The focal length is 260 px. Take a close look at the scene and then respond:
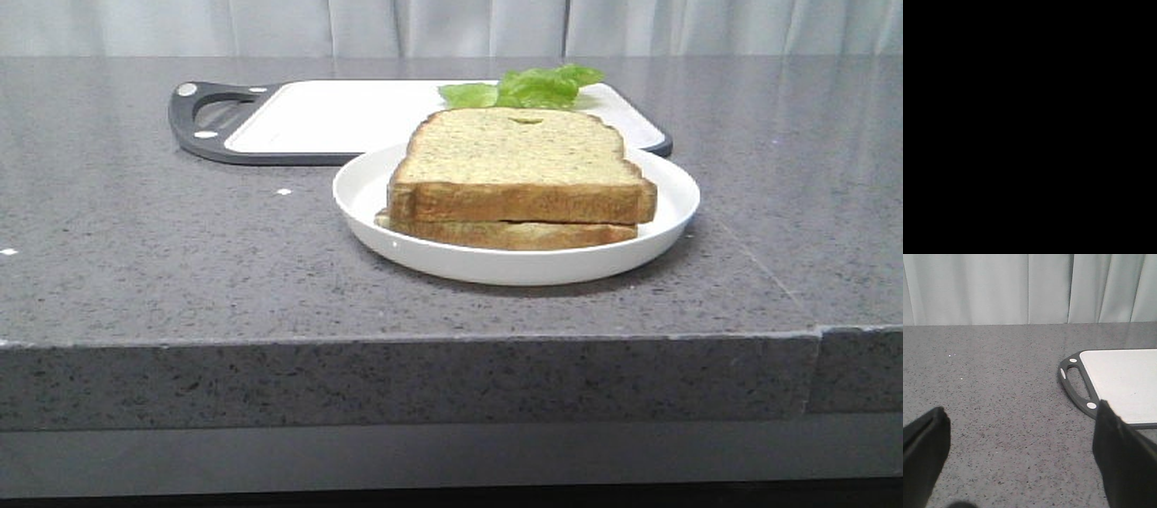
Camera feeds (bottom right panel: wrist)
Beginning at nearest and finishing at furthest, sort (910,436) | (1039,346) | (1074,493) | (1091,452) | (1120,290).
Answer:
(910,436) < (1074,493) < (1091,452) < (1039,346) < (1120,290)

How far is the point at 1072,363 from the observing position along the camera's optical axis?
54.1 cm

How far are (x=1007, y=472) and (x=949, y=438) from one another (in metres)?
0.236

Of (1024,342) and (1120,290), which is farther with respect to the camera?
(1120,290)

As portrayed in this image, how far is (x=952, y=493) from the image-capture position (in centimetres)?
30.4

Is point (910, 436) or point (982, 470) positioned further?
point (982, 470)

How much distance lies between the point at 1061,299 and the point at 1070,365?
260 millimetres

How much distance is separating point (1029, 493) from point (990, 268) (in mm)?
553

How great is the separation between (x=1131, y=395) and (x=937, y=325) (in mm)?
545

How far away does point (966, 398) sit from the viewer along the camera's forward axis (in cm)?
44.9

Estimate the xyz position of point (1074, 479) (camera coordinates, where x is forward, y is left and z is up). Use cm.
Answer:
(32.1, -5.4, -11.9)

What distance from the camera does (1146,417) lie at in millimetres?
405

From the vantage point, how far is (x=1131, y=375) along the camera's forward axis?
507mm

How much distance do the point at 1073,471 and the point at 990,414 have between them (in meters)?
0.156

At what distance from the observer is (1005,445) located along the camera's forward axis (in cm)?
36.4

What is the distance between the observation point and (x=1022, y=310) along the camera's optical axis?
0.718 meters

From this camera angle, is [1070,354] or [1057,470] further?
[1070,354]

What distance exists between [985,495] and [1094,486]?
12.8cm

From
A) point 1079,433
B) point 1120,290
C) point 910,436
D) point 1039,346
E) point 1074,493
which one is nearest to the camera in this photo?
point 910,436

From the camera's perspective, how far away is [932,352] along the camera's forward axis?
0.588 m

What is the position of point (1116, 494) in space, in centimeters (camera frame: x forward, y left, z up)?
(9.7, -3.1, -4.1)

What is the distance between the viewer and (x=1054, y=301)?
2.322 feet

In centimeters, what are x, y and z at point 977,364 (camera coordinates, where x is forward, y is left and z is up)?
(54.5, 11.1, 3.4)
